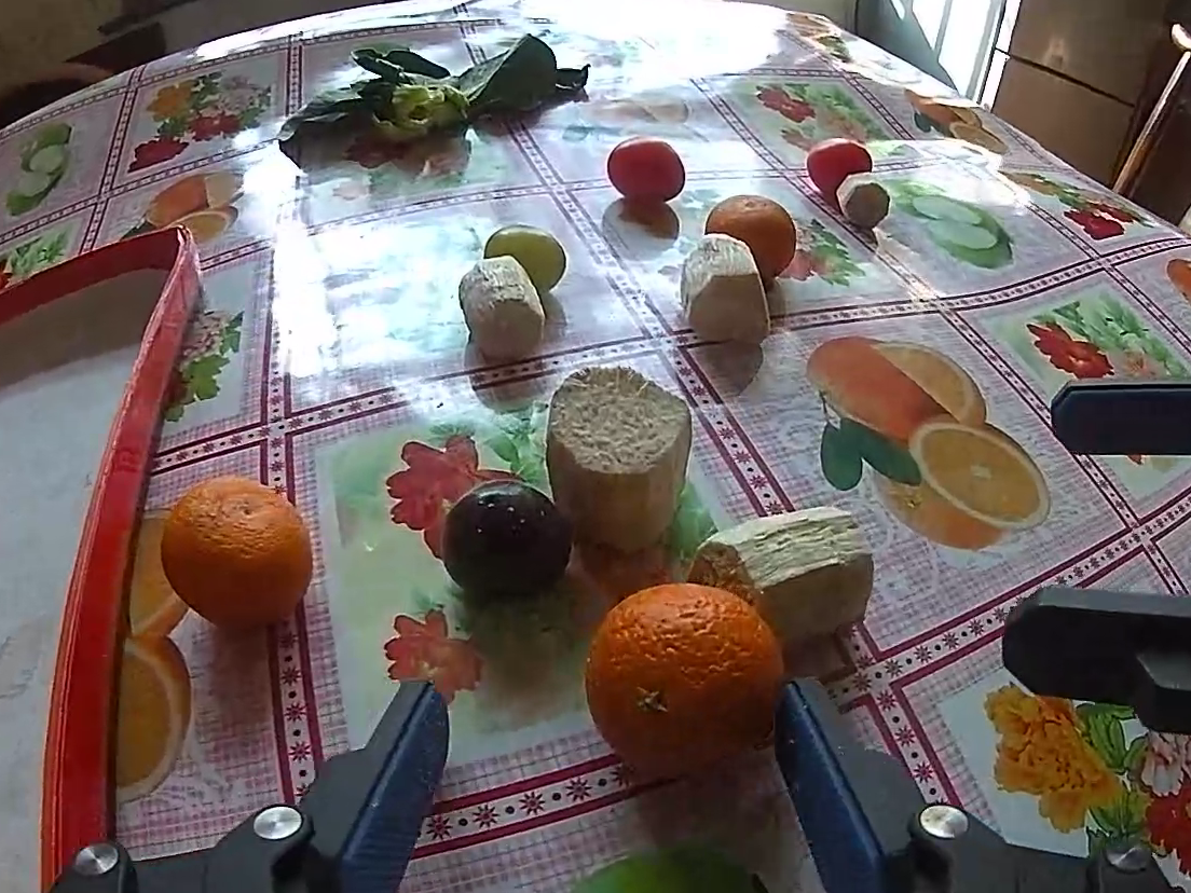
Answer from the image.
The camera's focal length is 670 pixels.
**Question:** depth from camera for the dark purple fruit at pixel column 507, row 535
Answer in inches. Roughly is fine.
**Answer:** 5 in

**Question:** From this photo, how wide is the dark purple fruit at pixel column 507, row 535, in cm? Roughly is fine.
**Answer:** 3 cm

